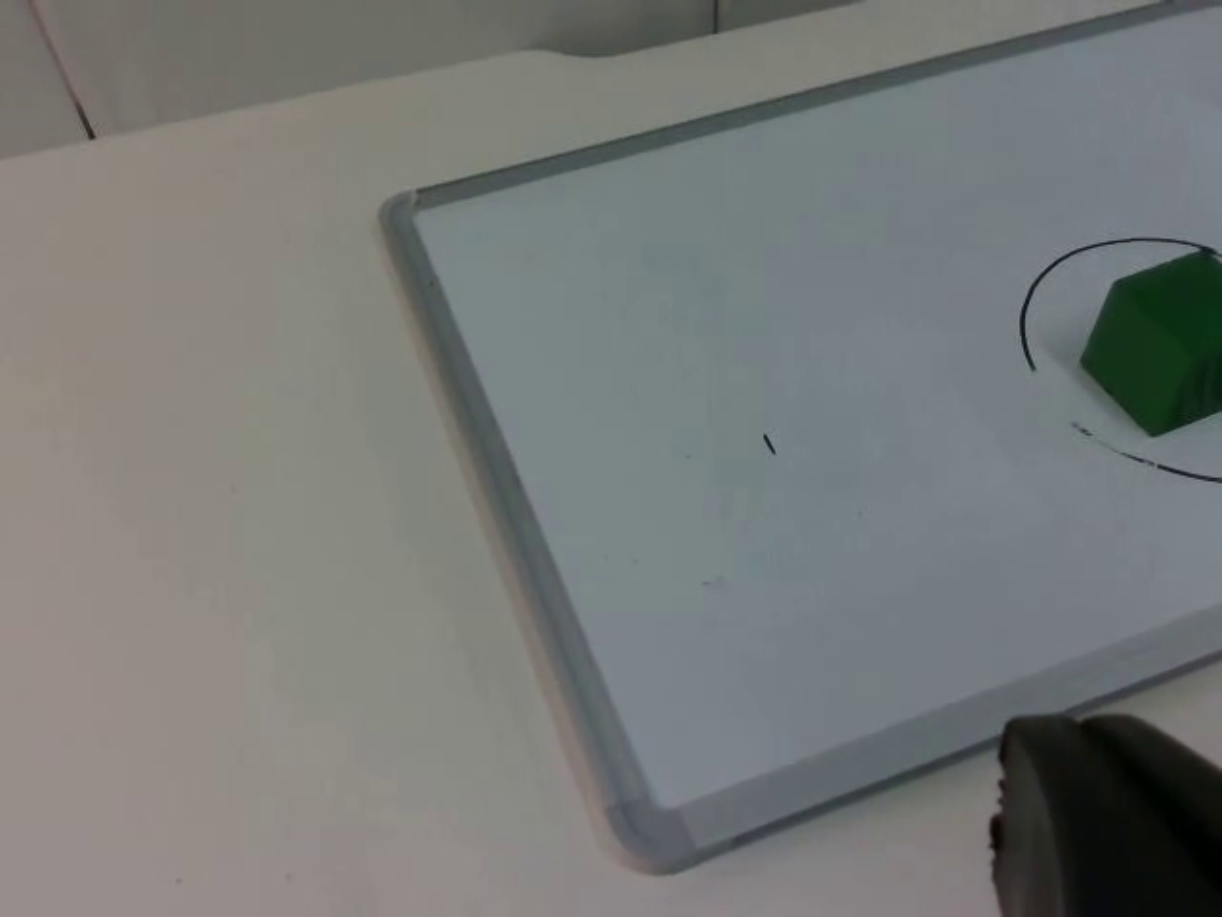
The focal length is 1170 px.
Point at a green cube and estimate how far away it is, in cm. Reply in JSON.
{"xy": [1152, 354], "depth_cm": 48.1}
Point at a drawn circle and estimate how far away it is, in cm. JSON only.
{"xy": [1177, 469], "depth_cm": 48.9}
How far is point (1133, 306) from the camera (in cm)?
48.4
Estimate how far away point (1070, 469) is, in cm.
49.1
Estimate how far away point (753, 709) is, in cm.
42.3
